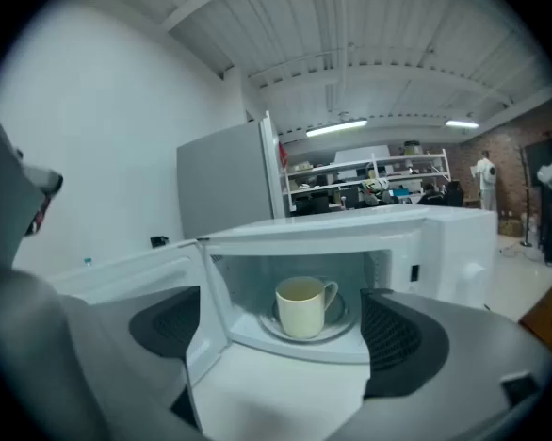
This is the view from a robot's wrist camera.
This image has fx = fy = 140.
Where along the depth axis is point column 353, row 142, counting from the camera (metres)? 2.746 m
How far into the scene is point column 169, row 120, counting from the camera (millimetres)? 692 mm
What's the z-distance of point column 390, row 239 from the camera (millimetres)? 156 mm
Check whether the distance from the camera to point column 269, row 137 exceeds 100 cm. no
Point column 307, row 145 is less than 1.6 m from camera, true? no
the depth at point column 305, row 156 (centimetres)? 308.5 cm
